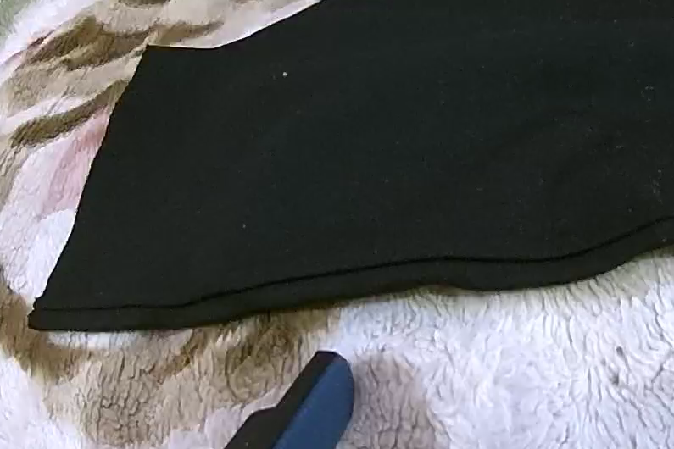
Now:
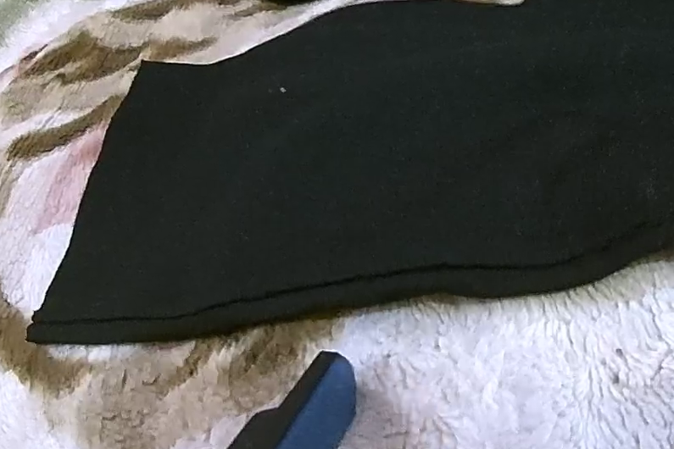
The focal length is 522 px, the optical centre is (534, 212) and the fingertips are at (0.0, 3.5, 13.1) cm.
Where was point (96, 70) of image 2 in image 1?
[102, 55]
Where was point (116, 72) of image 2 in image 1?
[122, 57]
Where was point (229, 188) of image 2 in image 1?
[230, 172]
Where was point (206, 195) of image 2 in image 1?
[208, 180]
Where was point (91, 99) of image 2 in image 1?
[97, 84]
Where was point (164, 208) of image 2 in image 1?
[166, 193]
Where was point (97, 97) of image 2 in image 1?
[102, 83]
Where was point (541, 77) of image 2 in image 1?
[547, 73]
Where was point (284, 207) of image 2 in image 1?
[284, 191]
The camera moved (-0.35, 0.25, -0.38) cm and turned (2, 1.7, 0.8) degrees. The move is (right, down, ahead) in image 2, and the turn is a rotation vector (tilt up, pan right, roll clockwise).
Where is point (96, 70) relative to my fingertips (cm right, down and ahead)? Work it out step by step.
Match in image 1: (102, 55)
Lens distortion: large, but it has little effect on this depth
Corrected for the turn = (102, 55) rotated by (-2, -1.7, -0.8) degrees = (78, 77)
Disparity in x = 78 - 96 = -18 px
Pixels from centre = 78 - 534 = -456 px
Depth = (focal length · move right - pixels from centre · move ahead) / disparity = (522 · (-0.35) - (-456) · (-0.38)) / (-18) = (-182.7 - 173.28) / (-18) = -355.98 / (-18) = 19.8 cm
Right of the camera ≈ -23.5 cm
Down from the camera ≈ -7.6 cm
Offset = (right, down, depth) - fingertips = (-23.5, -7.6, 19.8) - (0.0, 3.5, 13.1) = (-23.5, -11.1, 6.7) cm
Between the fingers? no
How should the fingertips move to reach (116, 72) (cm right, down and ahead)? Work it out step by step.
Match in image 1: (122, 57)
Lens distortion: large, but it has little effect on this depth
Corrected for the turn = (122, 57) rotated by (-2, -1.7, -0.8) degrees = (98, 79)
Disparity in x = 98 - 116 = -18 px
Pixels from centre = 98 - 534 = -436 px
Depth = (focal length · move right - pixels from centre · move ahead) / disparity = (522 · (-0.35) - (-436) · (-0.38)) / (-18) = (-182.7 - 165.68) / (-18) = -348.38 / (-18) = 19.4 cm
Right of the camera ≈ -21.2 cm
Down from the camera ≈ -7.1 cm
Offset = (right, down, depth) - fingertips = (-21.2, -7.1, 19.4) - (0.0, 3.5, 13.1) = (-21.2, -10.6, 6.3) cm
Between the fingers? no
